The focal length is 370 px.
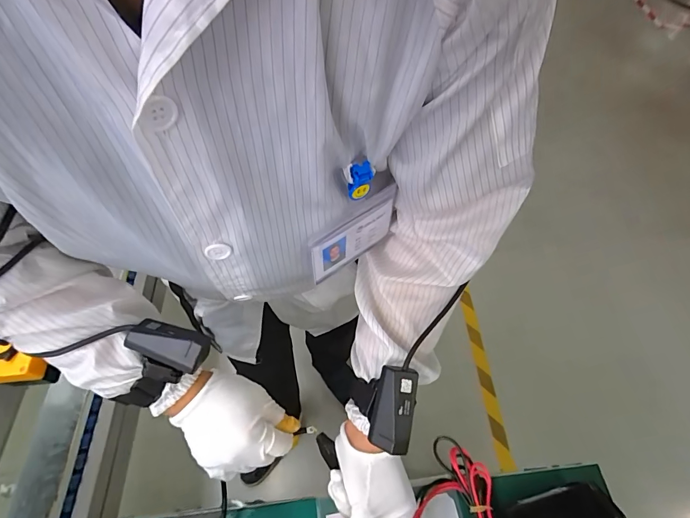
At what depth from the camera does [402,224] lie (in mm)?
361

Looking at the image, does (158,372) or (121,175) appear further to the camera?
(158,372)

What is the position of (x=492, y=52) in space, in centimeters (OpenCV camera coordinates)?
(8.2, -11.5, 20.7)

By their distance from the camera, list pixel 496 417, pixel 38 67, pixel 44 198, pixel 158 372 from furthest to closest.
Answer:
pixel 496 417 → pixel 158 372 → pixel 44 198 → pixel 38 67

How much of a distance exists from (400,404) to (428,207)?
173mm

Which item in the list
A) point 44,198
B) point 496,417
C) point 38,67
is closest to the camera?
point 38,67

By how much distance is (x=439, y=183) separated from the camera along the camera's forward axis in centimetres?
29.4

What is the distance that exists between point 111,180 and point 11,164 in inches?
1.80

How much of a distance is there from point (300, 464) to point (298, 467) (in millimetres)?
11

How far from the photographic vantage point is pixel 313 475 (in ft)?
3.52

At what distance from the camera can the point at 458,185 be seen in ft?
0.95

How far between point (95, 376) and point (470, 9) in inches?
15.70

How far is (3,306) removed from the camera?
0.31 m

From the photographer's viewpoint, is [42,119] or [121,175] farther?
[121,175]

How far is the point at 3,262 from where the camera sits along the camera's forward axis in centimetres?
31.0

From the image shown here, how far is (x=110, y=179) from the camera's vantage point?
22.8 cm

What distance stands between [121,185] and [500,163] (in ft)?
0.85

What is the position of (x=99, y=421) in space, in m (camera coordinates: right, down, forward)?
(-0.550, 0.363, 0.834)

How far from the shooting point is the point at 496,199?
319 mm

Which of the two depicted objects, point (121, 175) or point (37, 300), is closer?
point (121, 175)

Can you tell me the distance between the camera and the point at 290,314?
59.6 cm

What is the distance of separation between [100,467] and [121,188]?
823 mm

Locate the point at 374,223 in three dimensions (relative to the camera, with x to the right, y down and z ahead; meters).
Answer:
(0.028, -0.033, 0.341)
